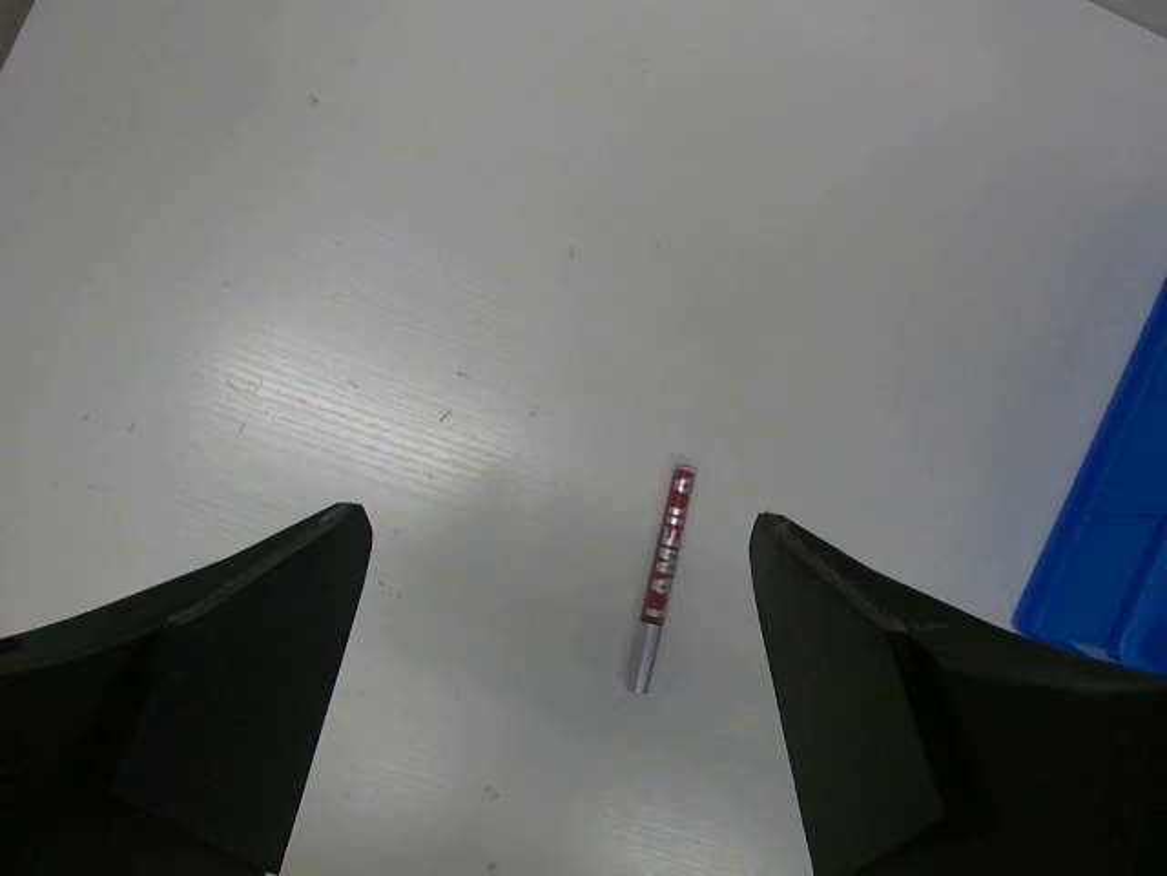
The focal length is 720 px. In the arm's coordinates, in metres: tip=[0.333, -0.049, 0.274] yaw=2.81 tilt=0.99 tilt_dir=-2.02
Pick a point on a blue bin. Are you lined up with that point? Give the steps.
Blue bin: pixel (1096, 594)
Going straight down, the gripper lands at: (494, 519)
Gap right in the picture ≈ 0.338 m
Gap up in the picture ≈ -0.040 m
Picture right, in the arm's axes = (cos(yaw), sin(yaw)) = (cos(2.81), sin(2.81)) = (-0.946, 0.326)
Picture up, in the arm's axes = (-sin(yaw), cos(yaw)) = (-0.326, -0.946)
Move = gap right × picture right + gap up × picture up = 0.338 × (-0.946, 0.326) + (-0.040) × (-0.326, -0.946) = (-0.307, 0.148) m
New position = tip + move = (0.333, -0.049) + (-0.307, 0.148) = (0.026, 0.099) m
Distance to move = √((-0.307)² + 0.148²) = 0.341 m
Lined up (within 0.02 m)? 0.341 ≥ 0.02, so no
